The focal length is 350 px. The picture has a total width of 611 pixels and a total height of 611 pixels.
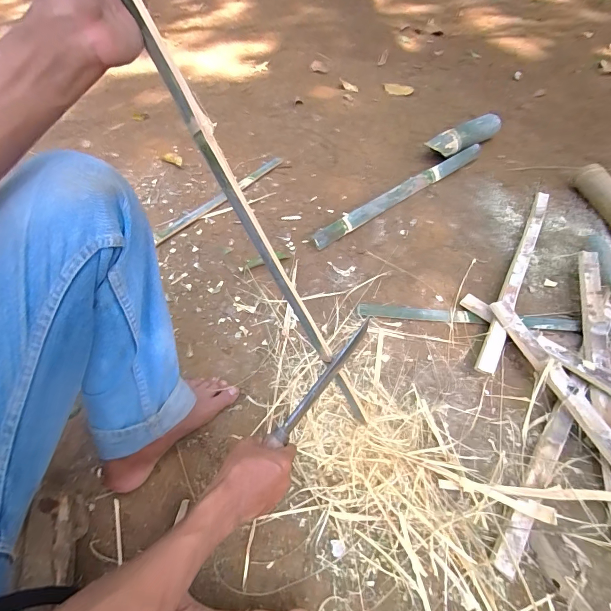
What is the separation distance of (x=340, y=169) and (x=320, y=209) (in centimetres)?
21.9

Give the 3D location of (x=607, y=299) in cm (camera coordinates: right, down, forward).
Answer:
(63.9, -1.3, 73.5)

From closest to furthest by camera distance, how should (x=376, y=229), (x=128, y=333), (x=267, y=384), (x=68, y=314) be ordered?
(x=68, y=314) → (x=128, y=333) → (x=267, y=384) → (x=376, y=229)

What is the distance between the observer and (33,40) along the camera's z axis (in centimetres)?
27.8

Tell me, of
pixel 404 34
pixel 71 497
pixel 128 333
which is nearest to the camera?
pixel 128 333

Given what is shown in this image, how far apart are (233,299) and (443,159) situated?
80.7 cm

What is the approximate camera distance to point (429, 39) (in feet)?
5.562

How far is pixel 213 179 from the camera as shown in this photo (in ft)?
3.617

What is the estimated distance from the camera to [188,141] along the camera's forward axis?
124.2 centimetres

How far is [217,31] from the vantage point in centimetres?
198.1

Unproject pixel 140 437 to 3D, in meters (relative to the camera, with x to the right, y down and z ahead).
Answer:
(-0.234, 0.187, 0.493)

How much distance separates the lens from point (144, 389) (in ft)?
1.620

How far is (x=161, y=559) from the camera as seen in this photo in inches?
11.75

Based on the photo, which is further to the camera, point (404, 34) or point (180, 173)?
point (404, 34)

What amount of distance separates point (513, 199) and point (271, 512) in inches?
39.97

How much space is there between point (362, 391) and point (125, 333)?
409mm

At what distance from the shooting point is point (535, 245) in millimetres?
860

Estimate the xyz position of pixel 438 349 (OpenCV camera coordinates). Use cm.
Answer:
(26.7, 8.8, 70.1)

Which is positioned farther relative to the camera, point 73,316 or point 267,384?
point 267,384

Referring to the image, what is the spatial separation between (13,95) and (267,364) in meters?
0.519

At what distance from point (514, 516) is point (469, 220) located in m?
0.699

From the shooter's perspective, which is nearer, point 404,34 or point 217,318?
point 217,318

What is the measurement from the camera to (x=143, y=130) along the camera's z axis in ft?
4.348
